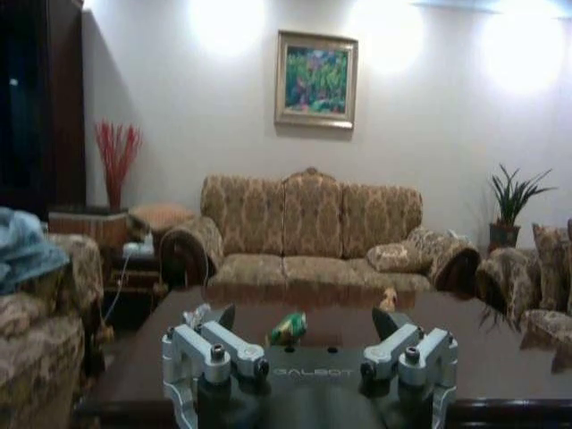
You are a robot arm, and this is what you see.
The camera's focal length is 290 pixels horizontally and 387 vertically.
**Depth of the spot at [34, 406] from the viewer, in cm? Leave out the unit.**
103

**How far is the spot at [252, 67] from the spot at [500, 217], in cm? Leave out the unit.**
270

**I'm wondering how far the spot at [103, 144] is from the spot at [34, 406]. Answer in cm. Leave out the unit.**
195

**What distance separates the spot at [226, 168] from the camera, in cm? Leave out the unit.**
286

**Seen from the camera, which is farther off, the spot at [472, 289] or the spot at [343, 99]?**
spot at [343, 99]

**520 cm: is the spot at [500, 217] farther than that from the camera? Reply YES or NO.**
NO.

**How far off is the spot at [252, 67] from whoever took this picture, in cm? Leave out the unit.**
282

